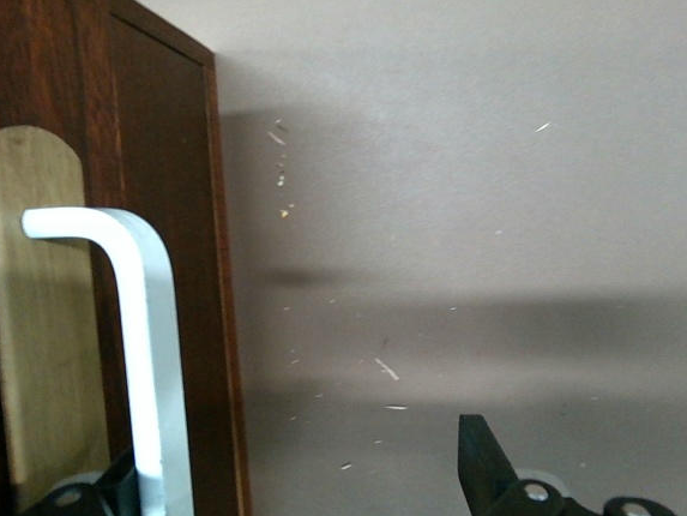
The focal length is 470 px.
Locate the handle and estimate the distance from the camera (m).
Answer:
(149,357), 0.110 m

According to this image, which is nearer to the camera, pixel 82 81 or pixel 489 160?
pixel 82 81

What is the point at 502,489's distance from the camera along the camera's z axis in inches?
4.36

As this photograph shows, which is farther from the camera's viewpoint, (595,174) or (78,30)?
(595,174)

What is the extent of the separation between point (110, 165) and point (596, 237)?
0.704 feet

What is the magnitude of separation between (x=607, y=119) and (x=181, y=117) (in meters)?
0.21

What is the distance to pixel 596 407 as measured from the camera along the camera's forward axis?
0.767ft

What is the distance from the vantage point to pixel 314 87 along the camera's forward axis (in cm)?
25.0

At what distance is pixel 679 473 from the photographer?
0.747 ft

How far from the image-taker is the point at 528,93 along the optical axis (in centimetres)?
22.5

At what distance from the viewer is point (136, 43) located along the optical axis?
20.3 cm

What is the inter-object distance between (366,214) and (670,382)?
0.571 ft

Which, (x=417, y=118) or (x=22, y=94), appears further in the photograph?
(x=417, y=118)

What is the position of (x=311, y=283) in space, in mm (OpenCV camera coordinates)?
(-18, 14, 263)

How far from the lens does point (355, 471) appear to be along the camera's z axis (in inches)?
10.60

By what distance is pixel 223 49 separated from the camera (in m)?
0.26

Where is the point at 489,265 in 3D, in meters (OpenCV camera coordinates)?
(0.076, 0.004, 0.239)

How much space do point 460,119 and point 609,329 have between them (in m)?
0.13
